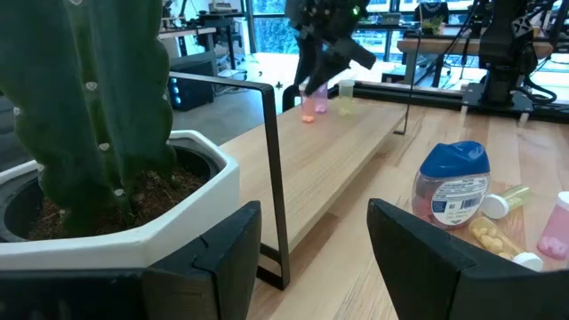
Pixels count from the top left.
If the gripper always grabs whichever remaining object is closest to the camera, would it grab the white cap at x=530, y=260 later than the ribbed cactus?
yes

Imagine wiping the image blank with a sideways stroke beginning at the left border. Does the white pot at x=133, y=248 vanish ahead of the centre point?
yes

To make the ribbed cactus bump the white cap at x=530, y=260 by a sideways shove, should the shove go leftward or rightward, as the camera sees it?
rightward

Relative to the ribbed cactus, is steering to the right a move toward or away from it?
away from

If I nudge the pink bottle at x=554, y=241 horizontally to decrease its separation from the gripper, does it move right or left?
left

From the camera's view, to sweep the white cap at x=530, y=260 away from the gripper, do you sweep to the right?
yes

